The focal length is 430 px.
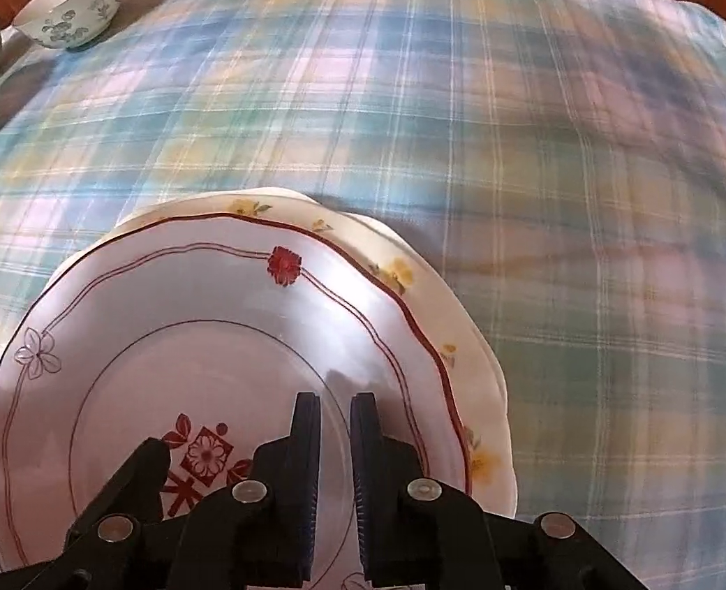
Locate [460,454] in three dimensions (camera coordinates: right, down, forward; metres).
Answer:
(0.027, 0.043, 0.109)

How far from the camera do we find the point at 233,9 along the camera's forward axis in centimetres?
29.8

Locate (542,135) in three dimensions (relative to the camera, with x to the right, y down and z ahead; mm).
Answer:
(101, -88, 215)

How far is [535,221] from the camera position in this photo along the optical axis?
193 mm

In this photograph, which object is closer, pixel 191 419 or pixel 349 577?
pixel 349 577

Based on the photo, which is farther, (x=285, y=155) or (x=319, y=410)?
(x=285, y=155)

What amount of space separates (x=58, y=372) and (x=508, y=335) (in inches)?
7.14

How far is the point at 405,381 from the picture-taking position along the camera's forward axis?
12.2cm

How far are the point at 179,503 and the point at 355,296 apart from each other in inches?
3.67

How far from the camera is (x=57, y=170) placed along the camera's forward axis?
23.5 cm

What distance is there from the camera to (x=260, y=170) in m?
0.216

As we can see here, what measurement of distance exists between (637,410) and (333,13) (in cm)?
32.4

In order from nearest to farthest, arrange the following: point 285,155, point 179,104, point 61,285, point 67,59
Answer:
point 61,285
point 285,155
point 179,104
point 67,59

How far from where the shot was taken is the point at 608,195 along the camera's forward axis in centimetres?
19.6

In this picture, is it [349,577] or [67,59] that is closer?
[349,577]

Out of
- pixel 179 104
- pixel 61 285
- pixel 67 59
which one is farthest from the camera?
pixel 67 59

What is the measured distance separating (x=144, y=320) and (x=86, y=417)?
0.046 metres

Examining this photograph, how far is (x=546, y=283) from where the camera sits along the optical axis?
0.592 feet

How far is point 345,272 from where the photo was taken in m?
0.135

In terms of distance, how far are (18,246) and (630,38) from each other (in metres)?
0.486

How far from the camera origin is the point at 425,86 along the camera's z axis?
0.236 m

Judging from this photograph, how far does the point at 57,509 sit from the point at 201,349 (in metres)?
0.089

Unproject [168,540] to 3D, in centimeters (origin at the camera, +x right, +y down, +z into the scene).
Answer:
(-3.5, 4.5, 6.3)
